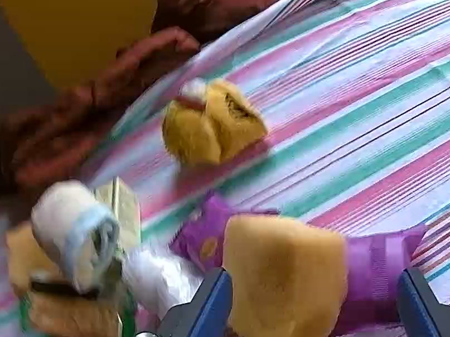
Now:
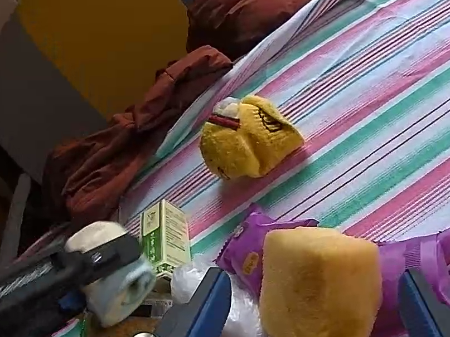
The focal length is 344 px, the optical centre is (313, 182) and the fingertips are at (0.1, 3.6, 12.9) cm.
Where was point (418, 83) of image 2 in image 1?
[386, 87]
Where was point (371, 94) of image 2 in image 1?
[337, 94]
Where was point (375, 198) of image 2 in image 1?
[337, 194]
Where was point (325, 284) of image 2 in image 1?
[294, 275]
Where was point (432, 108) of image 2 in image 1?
[399, 113]
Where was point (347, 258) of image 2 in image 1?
[315, 250]
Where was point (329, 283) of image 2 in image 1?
[297, 274]
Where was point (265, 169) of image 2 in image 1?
[225, 156]
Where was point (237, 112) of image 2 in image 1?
[204, 95]
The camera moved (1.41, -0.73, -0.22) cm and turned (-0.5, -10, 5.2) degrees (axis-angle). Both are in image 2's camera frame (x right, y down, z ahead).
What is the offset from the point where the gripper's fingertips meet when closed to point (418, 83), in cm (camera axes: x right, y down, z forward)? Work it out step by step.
Match in image 1: (386, 87)
Lens distortion: too large to triangulate
Estimated depth ≈ 24.5 cm
Right of the camera ≈ 8.0 cm
Down from the camera ≈ -7.5 cm
From the fingertips = (right, down, depth) - fingertips = (8.0, -7.5, 24.5) - (0.1, 3.6, 12.9) = (7.9, -11.1, 11.6) cm
Between the fingers? no
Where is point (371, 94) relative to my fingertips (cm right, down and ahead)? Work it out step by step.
Match in image 1: (337, 94)
Lens distortion: small
Corrected for the turn = (337, 94) rotated by (0.5, 10, -5.2) degrees = (390, 84)
Disparity in x = 390 - 371 = 19 px
Pixels from centre = 390 - 313 = 77 px
Depth = (focal length × move right - pixels from centre × move ahead) / disparity = (344 × 1.41 - 77 × (-0.22)) / 19 = (485.04 - (-16.94)) / 19 = 501.98 / 19 = 26.4 cm
Right of the camera ≈ 4.6 cm
Down from the camera ≈ -6.9 cm
From the fingertips = (right, down, depth) - fingertips = (4.6, -6.9, 26.4) - (0.1, 3.6, 12.9) = (4.5, -10.5, 13.5) cm
Between the fingers? no
